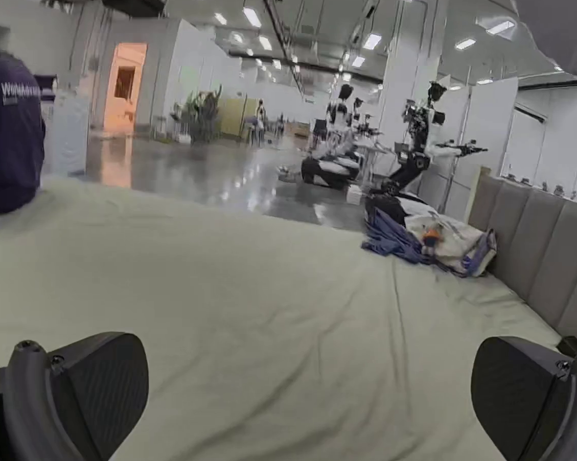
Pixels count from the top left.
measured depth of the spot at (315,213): 306.1 cm
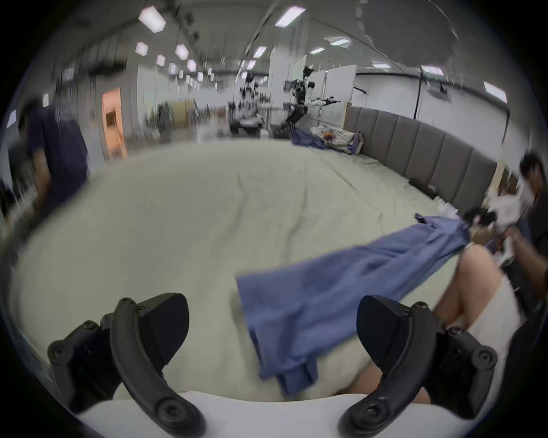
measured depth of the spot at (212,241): 25.2 cm
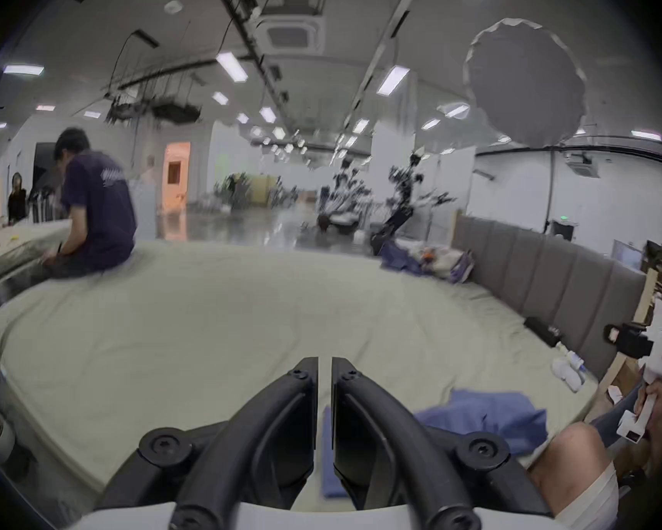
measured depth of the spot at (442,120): 614.6 cm
